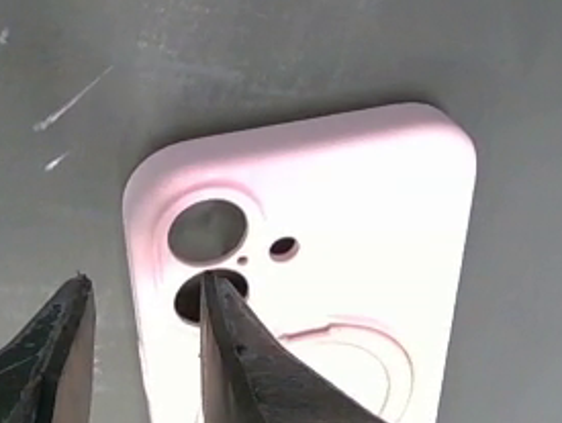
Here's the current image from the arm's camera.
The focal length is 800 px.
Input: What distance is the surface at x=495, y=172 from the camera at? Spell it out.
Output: Nineteen centimetres
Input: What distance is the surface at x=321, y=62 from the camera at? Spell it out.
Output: Sixteen centimetres
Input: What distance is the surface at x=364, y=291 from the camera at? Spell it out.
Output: Nineteen centimetres
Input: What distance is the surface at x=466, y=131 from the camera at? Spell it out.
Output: Eighteen centimetres
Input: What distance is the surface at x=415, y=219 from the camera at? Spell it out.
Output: Eighteen centimetres
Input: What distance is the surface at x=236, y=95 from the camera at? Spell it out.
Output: Sixteen centimetres
